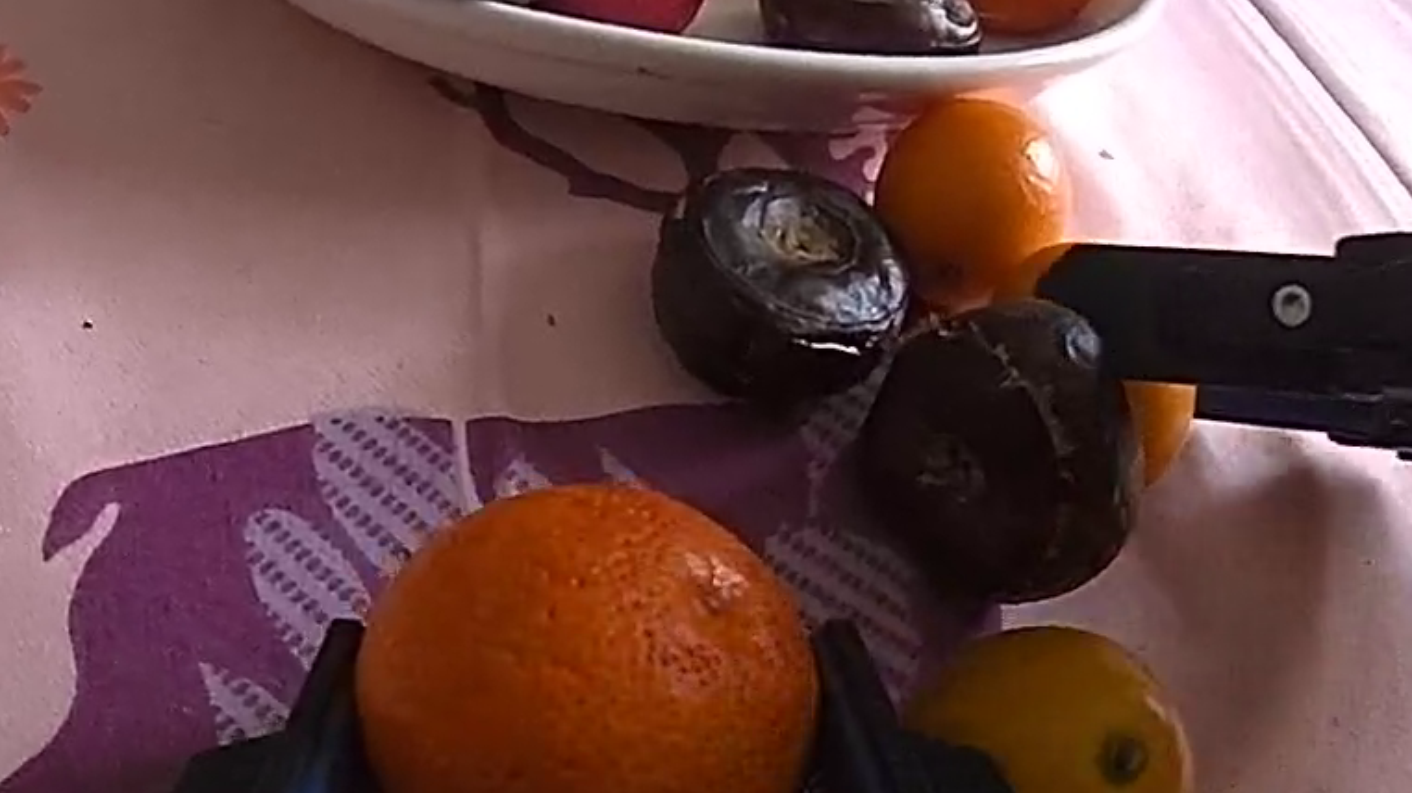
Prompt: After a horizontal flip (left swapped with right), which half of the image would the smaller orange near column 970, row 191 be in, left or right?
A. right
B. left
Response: B. left

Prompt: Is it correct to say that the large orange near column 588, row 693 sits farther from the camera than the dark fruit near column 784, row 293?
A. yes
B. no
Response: B. no

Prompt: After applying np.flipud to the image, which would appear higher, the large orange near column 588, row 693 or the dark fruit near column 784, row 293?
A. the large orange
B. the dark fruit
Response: A. the large orange

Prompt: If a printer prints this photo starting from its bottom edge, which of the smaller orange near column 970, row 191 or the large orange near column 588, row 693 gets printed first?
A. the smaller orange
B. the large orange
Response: B. the large orange

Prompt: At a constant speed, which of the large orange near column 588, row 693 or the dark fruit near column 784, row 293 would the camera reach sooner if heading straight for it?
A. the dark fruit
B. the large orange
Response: B. the large orange

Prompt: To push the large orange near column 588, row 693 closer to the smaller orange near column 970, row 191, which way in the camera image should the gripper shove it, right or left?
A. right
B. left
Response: A. right

